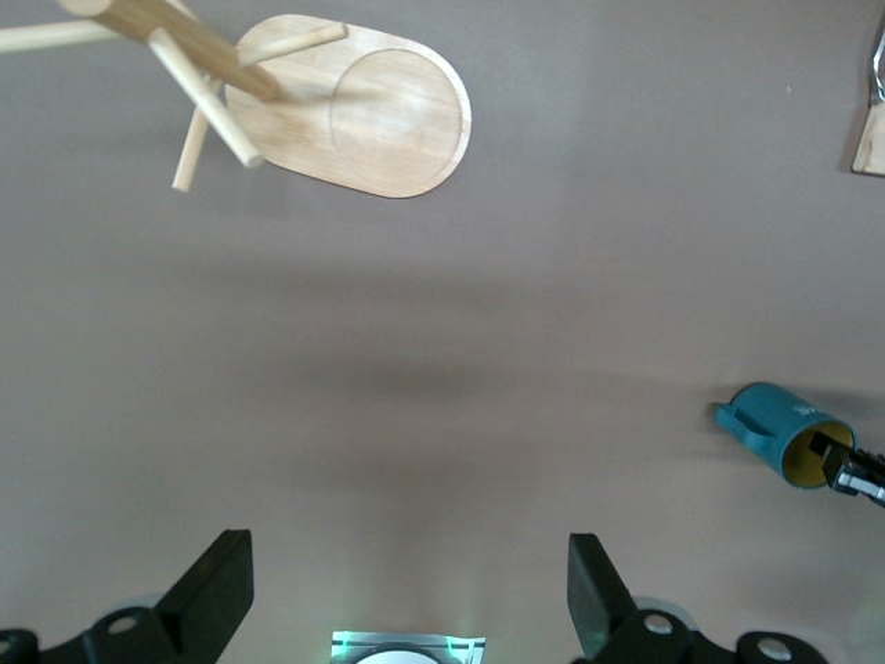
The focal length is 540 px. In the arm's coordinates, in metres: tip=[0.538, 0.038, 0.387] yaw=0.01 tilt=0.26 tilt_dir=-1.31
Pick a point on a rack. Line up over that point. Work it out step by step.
Rack: at (394, 132)
Spot straight below the gripper: (409, 268)
Offset right in the image ≈ -0.008 m
Offset up in the image ≈ 0.128 m
Image right, in the arm's axes = (cos(yaw), sin(yaw)) = (cos(0.01), sin(0.01)) = (1.000, 0.010)
Image up, in the arm's axes = (-sin(yaw), cos(yaw)) = (-0.010, 1.000)
Move = offset right × image right + offset up × image up = -0.008 × (1.000, 0.010) + 0.128 × (-0.010, 1.000) = (-0.009, 0.128) m
New position = tip + move = (0.538, 0.038) + (-0.009, 0.128) = (0.529, 0.166) m
Distance to move = √((-0.009)² + 0.128²) = 0.128 m
Lined up already (within 0.02 m)? 0.128 ≥ 0.02, so no
